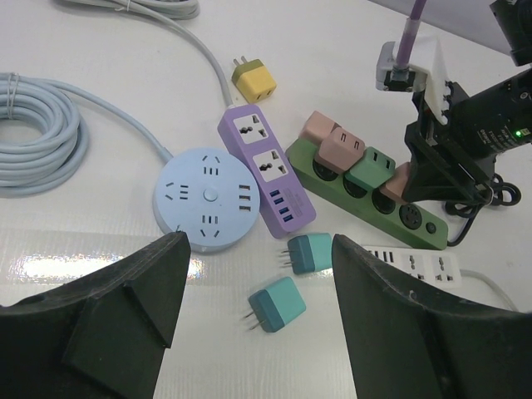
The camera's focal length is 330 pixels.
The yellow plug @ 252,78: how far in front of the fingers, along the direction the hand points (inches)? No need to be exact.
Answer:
Around 12 in.
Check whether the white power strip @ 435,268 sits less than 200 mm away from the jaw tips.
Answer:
No.
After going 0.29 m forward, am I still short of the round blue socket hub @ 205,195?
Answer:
No.
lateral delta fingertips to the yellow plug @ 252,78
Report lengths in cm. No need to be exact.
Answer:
Left: 2 cm.
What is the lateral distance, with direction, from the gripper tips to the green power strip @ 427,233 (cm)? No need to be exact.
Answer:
Right: 21 cm.
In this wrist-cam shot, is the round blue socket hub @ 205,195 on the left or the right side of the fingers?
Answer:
Left.
